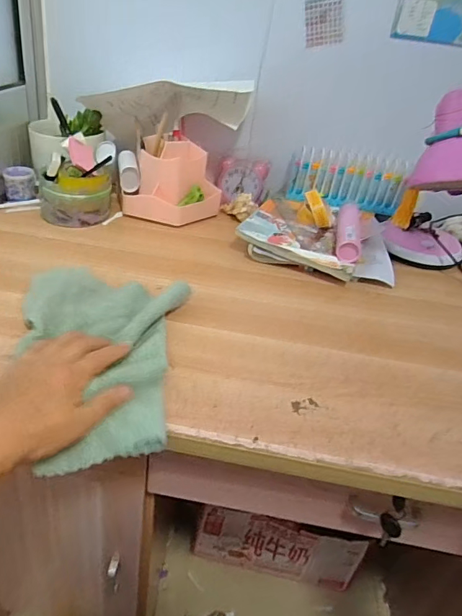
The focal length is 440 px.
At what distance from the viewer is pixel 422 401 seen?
0.49 meters

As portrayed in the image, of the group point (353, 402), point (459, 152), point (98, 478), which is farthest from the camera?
point (459, 152)

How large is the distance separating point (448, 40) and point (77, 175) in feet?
2.12

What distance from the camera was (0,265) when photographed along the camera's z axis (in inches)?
22.72

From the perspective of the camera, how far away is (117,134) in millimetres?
845

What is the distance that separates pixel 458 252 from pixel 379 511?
48.9 cm

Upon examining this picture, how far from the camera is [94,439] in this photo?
1.294 ft

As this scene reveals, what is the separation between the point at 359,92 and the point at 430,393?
0.53 m

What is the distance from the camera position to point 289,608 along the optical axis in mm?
1006

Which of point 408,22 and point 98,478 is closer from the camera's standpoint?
point 98,478

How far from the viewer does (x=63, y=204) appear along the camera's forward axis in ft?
2.19

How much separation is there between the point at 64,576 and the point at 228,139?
2.519ft

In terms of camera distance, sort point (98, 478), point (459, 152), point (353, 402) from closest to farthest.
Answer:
point (353, 402) < point (98, 478) < point (459, 152)

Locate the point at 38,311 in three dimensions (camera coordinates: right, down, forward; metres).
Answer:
(-0.211, 0.003, 0.470)

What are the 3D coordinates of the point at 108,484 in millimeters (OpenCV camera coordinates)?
(-145, 204, 524)

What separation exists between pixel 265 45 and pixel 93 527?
80.0 cm

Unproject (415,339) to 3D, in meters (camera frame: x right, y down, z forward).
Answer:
(0.233, 0.037, 0.588)

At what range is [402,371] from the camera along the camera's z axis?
0.52 m

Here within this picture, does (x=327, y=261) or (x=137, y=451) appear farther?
(x=327, y=261)

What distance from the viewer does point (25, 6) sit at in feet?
2.25

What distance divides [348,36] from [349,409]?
0.62 m

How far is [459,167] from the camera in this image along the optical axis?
584 mm

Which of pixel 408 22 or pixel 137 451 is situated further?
pixel 408 22
